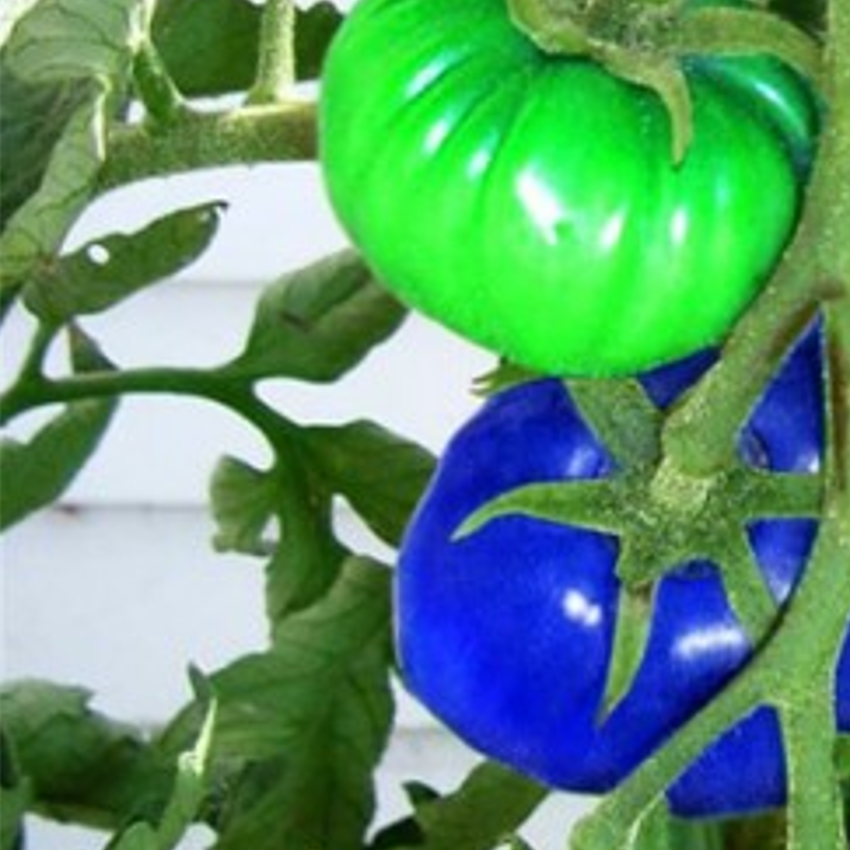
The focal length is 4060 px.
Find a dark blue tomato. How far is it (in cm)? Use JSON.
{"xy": [564, 599], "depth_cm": 54.6}
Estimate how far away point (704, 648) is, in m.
0.550
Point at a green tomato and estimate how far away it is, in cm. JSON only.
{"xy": [550, 176], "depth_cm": 48.5}
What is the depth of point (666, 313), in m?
0.498
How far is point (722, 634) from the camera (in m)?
0.550
